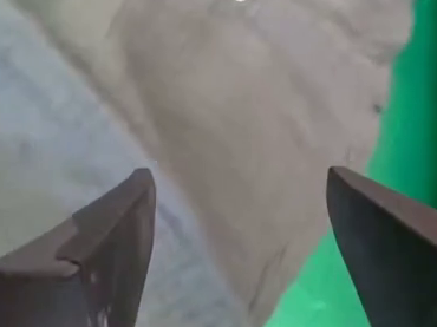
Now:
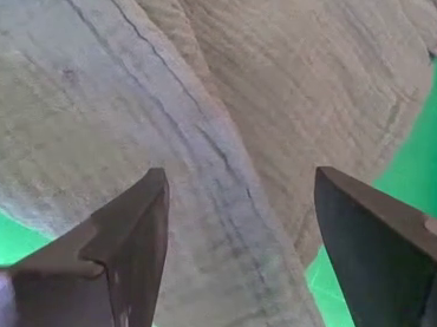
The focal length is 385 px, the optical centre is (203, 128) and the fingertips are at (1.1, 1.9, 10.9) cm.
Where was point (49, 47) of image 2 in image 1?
[4, 122]
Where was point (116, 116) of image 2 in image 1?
[68, 184]
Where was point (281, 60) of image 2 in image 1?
[232, 122]
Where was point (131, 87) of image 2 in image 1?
[85, 157]
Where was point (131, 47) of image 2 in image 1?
[85, 119]
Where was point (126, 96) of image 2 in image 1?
[80, 165]
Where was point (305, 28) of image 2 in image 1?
[255, 89]
